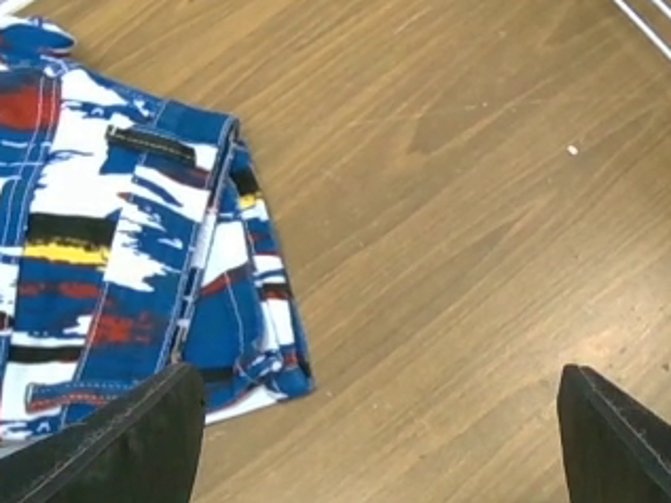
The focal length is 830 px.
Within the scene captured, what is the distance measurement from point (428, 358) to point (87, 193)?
196 mm

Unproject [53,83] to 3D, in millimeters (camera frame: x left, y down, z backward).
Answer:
(149, -89, -460)

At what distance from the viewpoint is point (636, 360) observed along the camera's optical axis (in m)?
0.418

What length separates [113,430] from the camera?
11.2 cm

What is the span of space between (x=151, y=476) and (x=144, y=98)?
1.201 ft

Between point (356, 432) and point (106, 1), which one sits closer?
point (356, 432)

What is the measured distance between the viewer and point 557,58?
486mm

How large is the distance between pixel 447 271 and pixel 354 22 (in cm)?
17.0

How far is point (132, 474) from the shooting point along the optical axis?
116 mm

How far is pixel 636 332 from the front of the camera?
16.65 inches

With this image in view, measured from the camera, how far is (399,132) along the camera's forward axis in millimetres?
482

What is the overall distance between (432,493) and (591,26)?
0.289 m

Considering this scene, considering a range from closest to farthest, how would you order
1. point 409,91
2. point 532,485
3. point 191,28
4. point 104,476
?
point 104,476 → point 532,485 → point 409,91 → point 191,28

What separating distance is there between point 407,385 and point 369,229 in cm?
9.1

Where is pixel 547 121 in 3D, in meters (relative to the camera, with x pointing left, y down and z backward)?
(-0.122, -0.075, -0.472)

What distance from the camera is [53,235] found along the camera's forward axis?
16.99 inches

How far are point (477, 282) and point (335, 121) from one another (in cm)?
12.8

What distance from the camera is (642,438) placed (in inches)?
4.00

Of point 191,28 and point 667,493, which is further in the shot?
point 191,28

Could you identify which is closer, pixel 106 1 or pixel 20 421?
pixel 20 421

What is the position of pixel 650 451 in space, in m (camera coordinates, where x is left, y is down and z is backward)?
(-0.038, 0.024, -0.097)

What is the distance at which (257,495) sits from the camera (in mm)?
420

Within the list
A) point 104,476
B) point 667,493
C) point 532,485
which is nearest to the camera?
point 667,493
